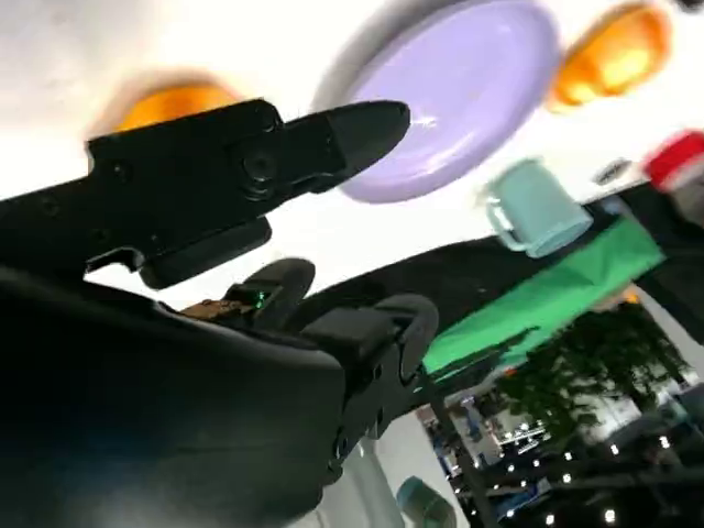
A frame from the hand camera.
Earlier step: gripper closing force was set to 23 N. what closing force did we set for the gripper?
23 N

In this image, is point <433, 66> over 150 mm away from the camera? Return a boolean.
True

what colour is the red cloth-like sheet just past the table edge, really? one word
Green

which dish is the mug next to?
The mug is next to the light purple plate.

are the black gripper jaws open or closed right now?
The gripper jaws are open.

